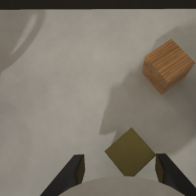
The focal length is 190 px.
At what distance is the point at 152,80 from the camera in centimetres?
19.9

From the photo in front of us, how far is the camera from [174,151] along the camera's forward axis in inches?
7.07

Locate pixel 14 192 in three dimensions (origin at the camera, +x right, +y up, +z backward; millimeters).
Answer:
(-78, -91, -190)

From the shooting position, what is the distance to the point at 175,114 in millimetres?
191

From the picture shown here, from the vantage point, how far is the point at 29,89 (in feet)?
0.737

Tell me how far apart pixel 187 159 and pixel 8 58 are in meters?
0.233

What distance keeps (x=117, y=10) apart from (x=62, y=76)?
11.4 cm

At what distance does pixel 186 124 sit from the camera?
18.6 centimetres

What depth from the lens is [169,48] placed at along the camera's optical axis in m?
0.179

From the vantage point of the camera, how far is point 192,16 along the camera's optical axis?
0.228 meters

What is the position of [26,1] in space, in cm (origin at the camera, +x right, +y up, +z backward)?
(-24.0, 33.2, -67.9)

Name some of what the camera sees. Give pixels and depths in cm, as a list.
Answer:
- block (130, 153): 15.6 cm

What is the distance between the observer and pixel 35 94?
221 millimetres
